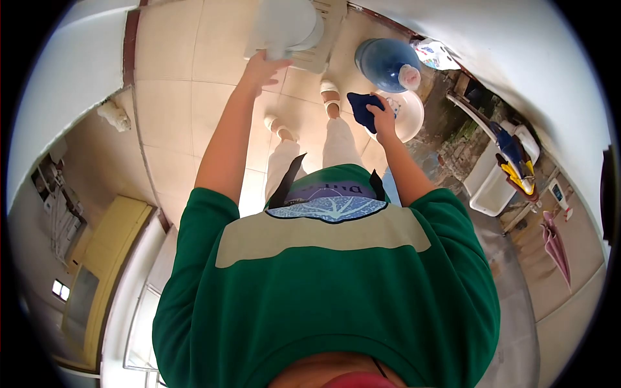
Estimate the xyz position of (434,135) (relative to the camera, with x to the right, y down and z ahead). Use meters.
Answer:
(0.797, -0.386, 1.076)

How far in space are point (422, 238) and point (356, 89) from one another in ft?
3.140

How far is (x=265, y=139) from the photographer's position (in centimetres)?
125.0

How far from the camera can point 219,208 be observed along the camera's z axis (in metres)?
0.257

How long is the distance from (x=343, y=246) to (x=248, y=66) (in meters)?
0.347

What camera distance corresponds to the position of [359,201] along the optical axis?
246mm

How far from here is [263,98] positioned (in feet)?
3.579

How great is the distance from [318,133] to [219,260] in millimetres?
1009

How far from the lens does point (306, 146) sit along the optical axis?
3.802 feet

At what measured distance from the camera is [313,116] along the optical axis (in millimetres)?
1067

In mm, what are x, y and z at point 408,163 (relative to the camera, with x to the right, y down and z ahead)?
(204, -67, 380)

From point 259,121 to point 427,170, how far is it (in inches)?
48.63

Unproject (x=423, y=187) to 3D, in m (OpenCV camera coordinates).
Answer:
(0.229, -0.015, 0.364)

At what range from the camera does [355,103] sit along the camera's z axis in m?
0.500

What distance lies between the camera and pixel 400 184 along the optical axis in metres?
0.386

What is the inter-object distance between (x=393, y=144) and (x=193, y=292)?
1.453ft

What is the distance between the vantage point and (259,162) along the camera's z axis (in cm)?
129.6
